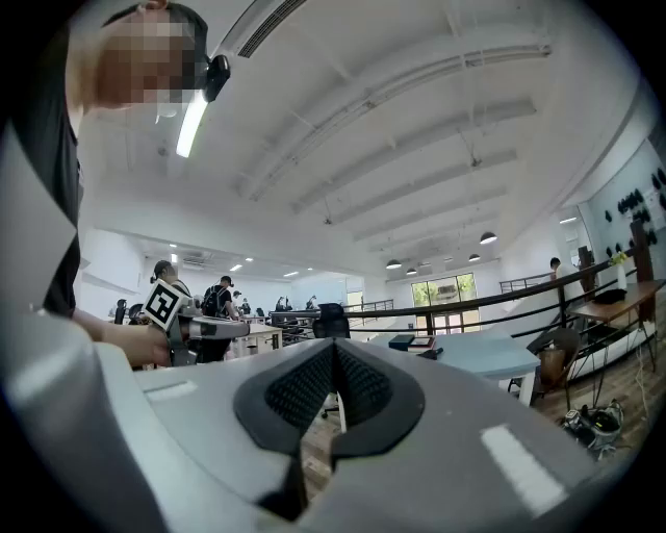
Operator: Tell me the distance between the camera and the umbrella at 431,353. Roughly is fine. Write numbers in words.
Robot: Seventy-seven centimetres.
Operator: If I drew a straight line from the umbrella at 431,353 to pixel 208,169, how long would it be? Roughly is fine. Write numbers in words.
Robot: Three hundred eighty-nine centimetres.
Operator: Which has the larger distance to the camera, pixel 392,168 or pixel 247,161?
Robot: Pixel 392,168.
